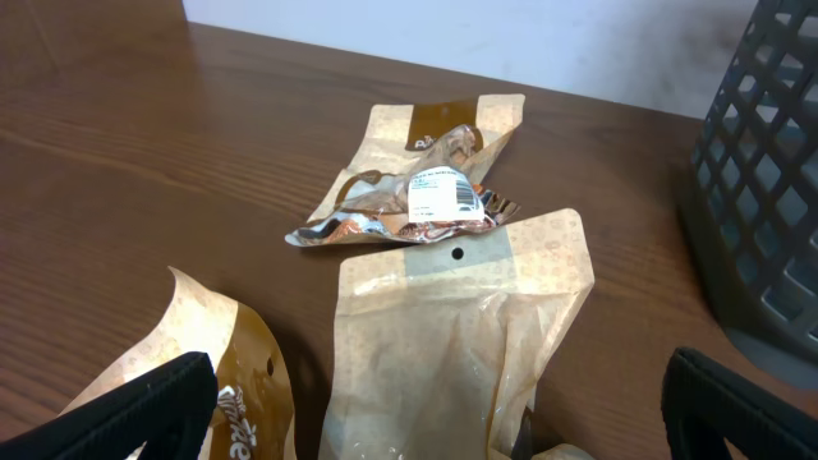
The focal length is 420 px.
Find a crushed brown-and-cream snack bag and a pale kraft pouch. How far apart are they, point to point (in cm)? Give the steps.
Crushed brown-and-cream snack bag: pixel (407, 196), depth ≈ 28.7 cm
Pale kraft pouch: pixel (453, 323), depth ≈ 20.8 cm
Offset in the image plane ≈ 7.5 cm
Depth offset = 28.7 - 20.8 = 7.9 cm
Straight-line distance = √(offset in the image plane² + depth offset²) = √(7.5² + 7.9²) = 10.9 cm
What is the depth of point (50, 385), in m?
0.21
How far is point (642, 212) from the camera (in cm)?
36.2
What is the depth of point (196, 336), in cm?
21.0
